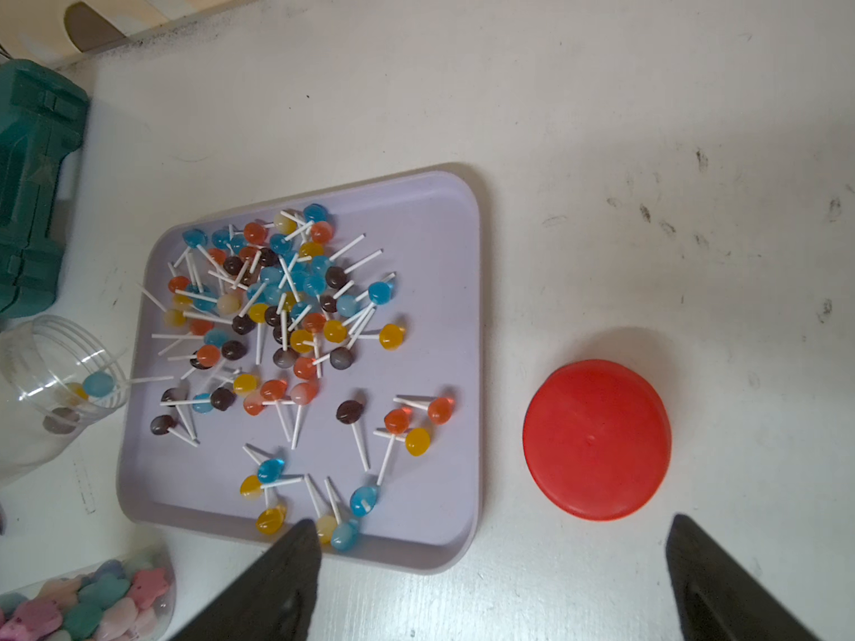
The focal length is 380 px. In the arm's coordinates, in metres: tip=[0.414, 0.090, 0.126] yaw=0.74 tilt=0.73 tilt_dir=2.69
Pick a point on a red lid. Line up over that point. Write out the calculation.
Red lid: at (597, 438)
Where the gripper would land: (543, 482)
Offset right in the picture ≈ 0.025 m
Offset up in the picture ≈ 0.020 m
Picture right, in the arm's axes = (cos(yaw), sin(yaw)) = (cos(0.74), sin(0.74)) = (0.738, 0.674)
Picture up, in the arm's axes = (-sin(yaw), cos(yaw)) = (-0.674, 0.738)
Move = offset right × picture right + offset up × picture up = 0.025 × (0.738, 0.674) + 0.020 × (-0.674, 0.738) = (0.005, 0.032) m
Goal = tip + move = (0.414, 0.090) + (0.005, 0.032) = (0.419, 0.122) m
Length of the move = √(0.005² + 0.032²) = 0.032 m
Lined up to begin with (within 0.02 m)? 0.032 ≥ 0.02, so no
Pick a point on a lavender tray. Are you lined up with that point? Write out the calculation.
Lavender tray: at (449, 233)
Where the gripper would land: (543, 482)
Offset right in the picture ≈ -0.061 m
Offset up in the picture ≈ 0.136 m
Picture right, in the arm's axes = (cos(yaw), sin(yaw)) = (cos(0.74), sin(0.74)) = (0.738, 0.674)
Picture up, in the arm's axes = (-sin(yaw), cos(yaw)) = (-0.674, 0.738)
Move = offset right × picture right + offset up × picture up = -0.061 × (0.738, 0.674) + 0.136 × (-0.674, 0.738) = (-0.137, 0.059) m
Goal = tip + move = (0.414, 0.090) + (-0.137, 0.059) = (0.277, 0.149) m
Length of the move = √((-0.137)² + 0.059²) = 0.149 m
Lined up (within 0.02 m)? 0.149 ≥ 0.02, so no
